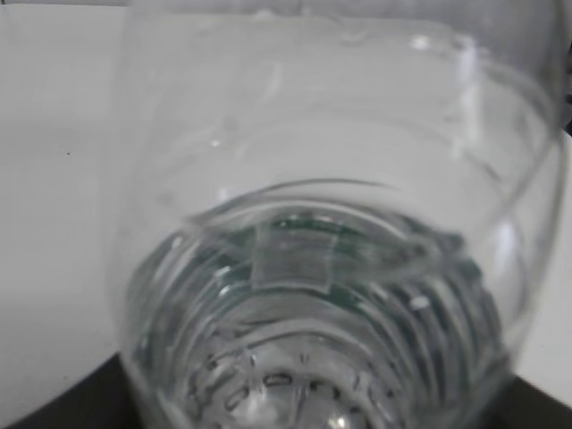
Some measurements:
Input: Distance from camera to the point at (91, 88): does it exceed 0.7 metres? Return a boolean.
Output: false
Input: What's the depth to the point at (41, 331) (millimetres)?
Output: about 163 millimetres
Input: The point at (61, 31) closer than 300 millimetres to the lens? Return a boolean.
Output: false
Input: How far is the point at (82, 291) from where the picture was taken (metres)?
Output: about 0.178 metres
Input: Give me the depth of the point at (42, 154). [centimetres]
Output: about 25.7 centimetres
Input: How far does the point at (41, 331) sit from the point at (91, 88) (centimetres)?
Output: about 21.9 centimetres
